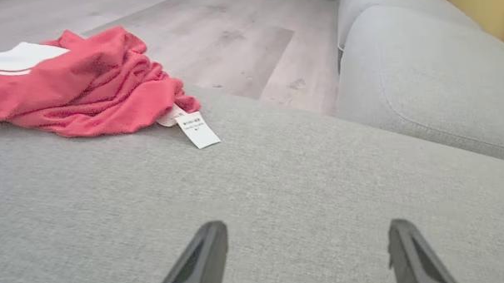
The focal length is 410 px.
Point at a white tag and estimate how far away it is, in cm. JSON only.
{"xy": [192, 125], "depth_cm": 34.4}
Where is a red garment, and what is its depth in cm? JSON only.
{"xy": [77, 87], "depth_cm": 32.7}
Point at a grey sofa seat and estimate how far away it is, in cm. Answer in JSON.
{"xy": [441, 85], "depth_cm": 73.4}
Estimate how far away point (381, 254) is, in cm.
27.3
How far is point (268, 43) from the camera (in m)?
1.976
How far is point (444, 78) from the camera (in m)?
0.768
